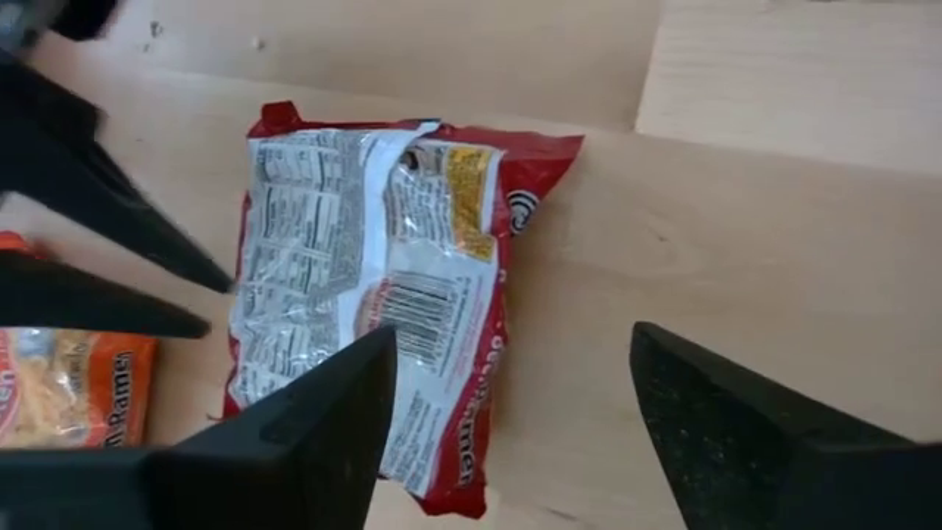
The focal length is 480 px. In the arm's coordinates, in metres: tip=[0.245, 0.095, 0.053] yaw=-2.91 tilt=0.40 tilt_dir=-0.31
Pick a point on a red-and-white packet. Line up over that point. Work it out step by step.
Red-and-white packet: at (387, 205)
Spot straight below the gripper: (564, 290)
Error right in the picture ≈ -0.050 m
Error up in the picture ≈ 0.031 m
Picture right, in the arm's axes = (cos(yaw), sin(yaw)) = (cos(-2.91), sin(-2.91)) = (-0.973, -0.230)
Picture up, in the arm's axes = (-sin(yaw), cos(yaw)) = (0.230, -0.973)
Move = error right * picture right + error up * picture up = -0.050 * (-0.973, -0.230) + 0.031 * (0.230, -0.973) = (0.056, -0.019) m
Target = tip + move = (0.245, 0.095) + (0.056, -0.019) = (0.301, 0.076) m
Distance to move = sqrt(0.056^2 + (-0.019)^2) = 0.059 m
Already lined up (within 0.02 m)? 0.059 >= 0.02, so no
